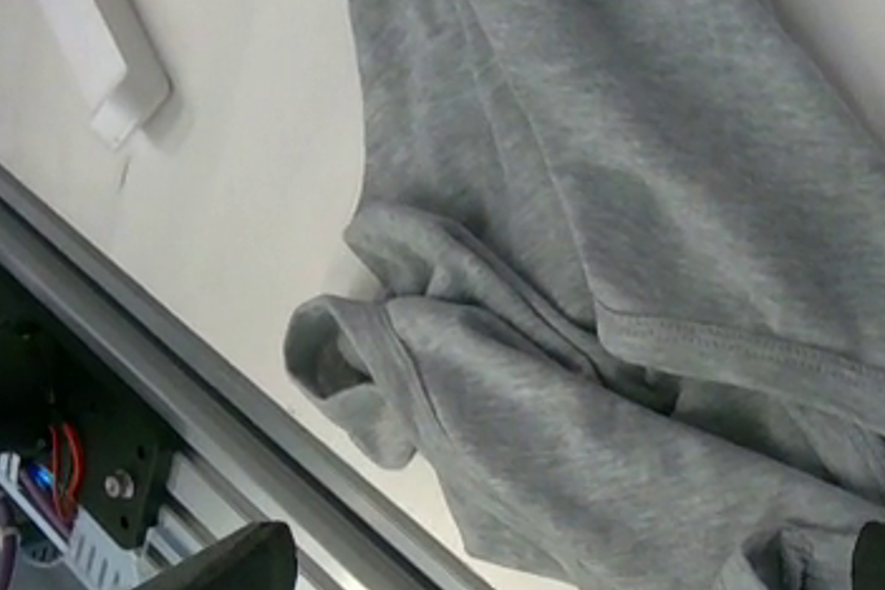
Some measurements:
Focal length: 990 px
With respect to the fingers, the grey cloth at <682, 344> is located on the right.
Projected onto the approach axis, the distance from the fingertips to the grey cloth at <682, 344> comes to 4.1 in.
